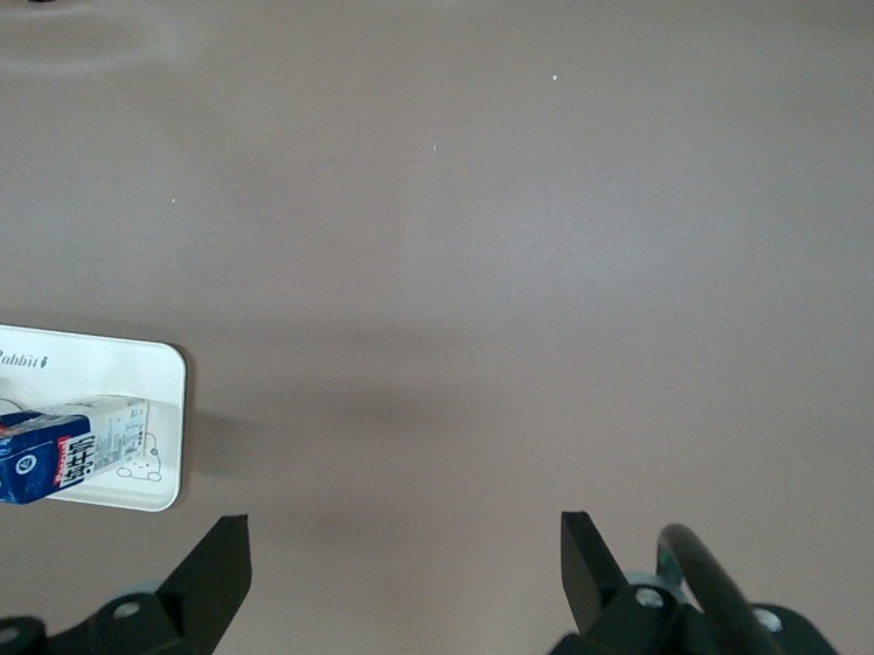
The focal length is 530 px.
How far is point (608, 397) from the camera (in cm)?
63.1
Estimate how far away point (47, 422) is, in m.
0.52
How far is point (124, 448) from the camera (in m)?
0.63
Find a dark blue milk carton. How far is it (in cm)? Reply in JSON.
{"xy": [52, 446], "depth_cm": 51.0}
